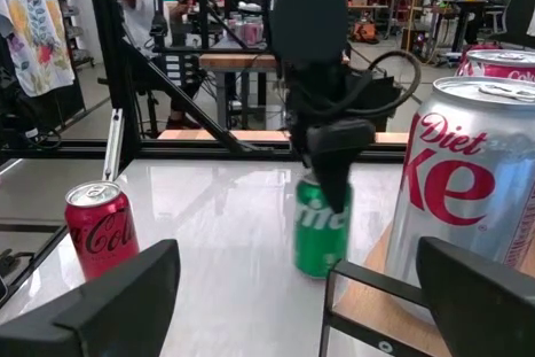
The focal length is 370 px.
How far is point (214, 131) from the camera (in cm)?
79.4
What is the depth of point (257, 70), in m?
2.35
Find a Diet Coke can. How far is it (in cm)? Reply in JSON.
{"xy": [490, 137], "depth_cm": 14.6}
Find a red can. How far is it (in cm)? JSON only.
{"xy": [99, 216], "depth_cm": 38.1}
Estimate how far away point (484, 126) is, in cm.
14.8
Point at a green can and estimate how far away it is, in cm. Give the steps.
Position in the image: (320, 226)
Edge pixels: (295, 224), (349, 227)
Apparent span = √((349 - 295)² + (227 - 224)²) = 54 px
Physical span ≈ 6.0 cm
Distance from the camera = focal length × physical span / apparent span = 370 × 6.0 / 54 = 41.1 cm
